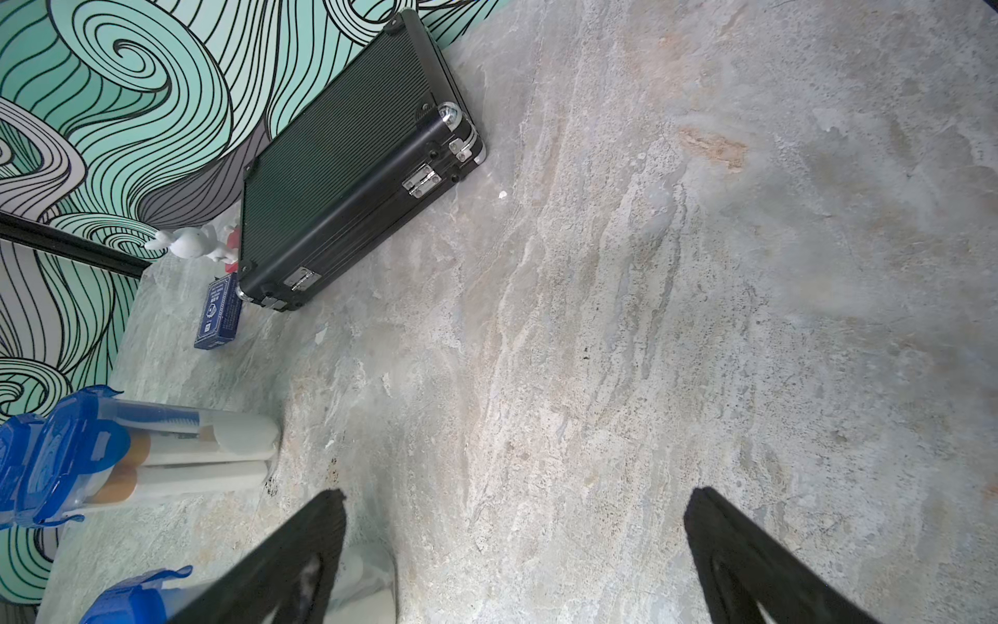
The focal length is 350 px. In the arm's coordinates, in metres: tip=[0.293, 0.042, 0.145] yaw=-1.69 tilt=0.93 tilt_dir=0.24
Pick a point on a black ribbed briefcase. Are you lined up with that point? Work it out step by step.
Black ribbed briefcase: pixel (382, 141)
Where the gripper would land, going straight down: (612, 483)
Offset right in the picture ≈ -0.173 m
Offset up in the picture ≈ 0.273 m
Picture right, in the arm's axes = (cos(yaw), sin(yaw)) = (cos(-1.69), sin(-1.69)) = (-0.119, -0.993)
Picture up, in the arm's axes = (-sin(yaw), cos(yaw)) = (0.993, -0.119)
Move = offset right × picture right + offset up × picture up = -0.173 × (-0.119, -0.993) + 0.273 × (0.993, -0.119) = (0.292, 0.139) m
Target = tip + move = (0.293, 0.042) + (0.292, 0.139) = (0.585, 0.181) m
Distance to move = √(0.292² + 0.139²) = 0.323 m
Lined up (within 0.02 m)? 0.323 ≥ 0.02, so no
